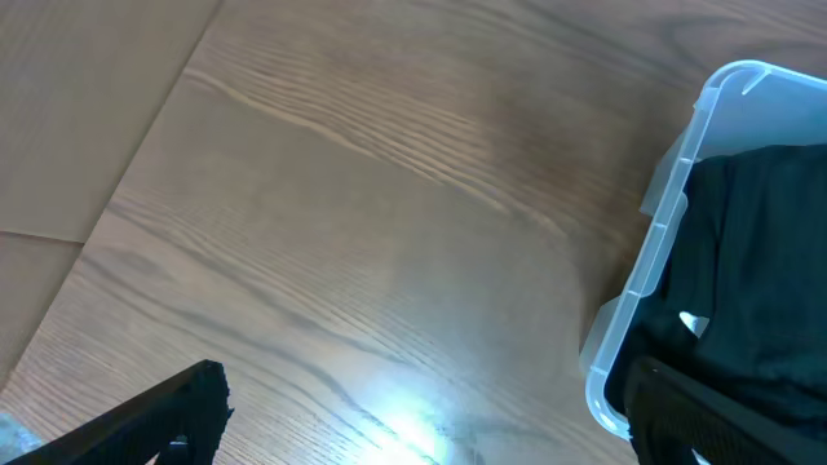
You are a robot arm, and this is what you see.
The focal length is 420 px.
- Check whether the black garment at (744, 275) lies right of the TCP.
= Yes.
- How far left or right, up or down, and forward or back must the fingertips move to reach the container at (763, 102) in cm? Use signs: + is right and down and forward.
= 26.8, -2.2, 26.3
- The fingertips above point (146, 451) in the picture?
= Yes.
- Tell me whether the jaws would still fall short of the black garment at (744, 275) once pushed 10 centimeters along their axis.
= Yes.
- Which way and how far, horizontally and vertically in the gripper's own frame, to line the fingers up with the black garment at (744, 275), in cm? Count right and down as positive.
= 26.7, 10.7
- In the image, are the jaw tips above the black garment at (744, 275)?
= No.
